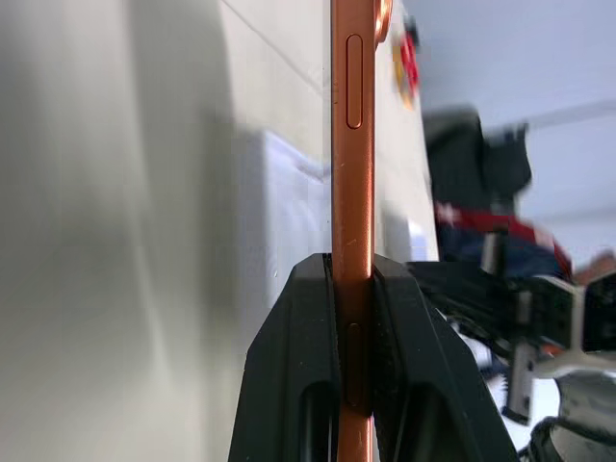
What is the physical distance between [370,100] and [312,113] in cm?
23.3

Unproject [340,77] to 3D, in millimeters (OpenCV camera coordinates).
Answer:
(7, -33, 81)

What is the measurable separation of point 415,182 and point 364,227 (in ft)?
2.02

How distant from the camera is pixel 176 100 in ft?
0.56

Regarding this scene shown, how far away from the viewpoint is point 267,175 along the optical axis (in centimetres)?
22.9

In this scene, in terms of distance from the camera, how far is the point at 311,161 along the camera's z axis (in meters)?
0.29

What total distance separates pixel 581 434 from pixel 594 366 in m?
0.13

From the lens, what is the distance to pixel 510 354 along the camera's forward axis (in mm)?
211

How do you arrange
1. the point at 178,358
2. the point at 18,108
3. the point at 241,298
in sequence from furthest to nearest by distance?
1. the point at 241,298
2. the point at 178,358
3. the point at 18,108

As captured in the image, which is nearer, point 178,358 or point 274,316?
point 274,316

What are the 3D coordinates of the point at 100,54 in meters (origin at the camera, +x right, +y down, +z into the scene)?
(-0.077, -0.066, 0.139)

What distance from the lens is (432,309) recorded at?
0.231 ft

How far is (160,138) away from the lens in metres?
0.16

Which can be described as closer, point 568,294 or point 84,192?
point 84,192

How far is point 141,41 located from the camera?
15.8 centimetres

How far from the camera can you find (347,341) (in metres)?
0.08

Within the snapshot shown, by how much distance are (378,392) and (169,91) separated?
6.10 inches

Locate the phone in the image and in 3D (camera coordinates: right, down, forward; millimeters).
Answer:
[351, 145], at (9, -19, 81)
